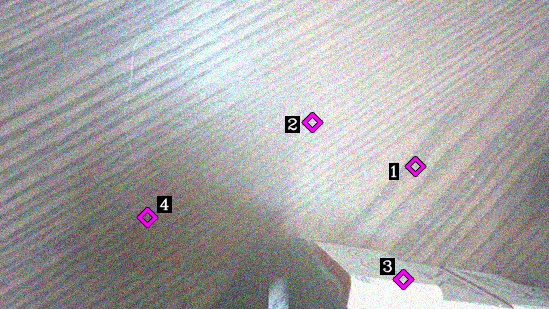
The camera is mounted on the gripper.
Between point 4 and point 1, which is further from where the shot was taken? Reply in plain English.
Point 1 is further away.

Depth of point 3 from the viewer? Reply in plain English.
Roughly 79 mm from the viewpoint.

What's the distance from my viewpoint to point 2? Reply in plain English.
Approximately 99 mm.

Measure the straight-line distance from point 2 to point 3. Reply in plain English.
My estimate is 56 mm.

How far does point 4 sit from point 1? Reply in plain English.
~99 mm

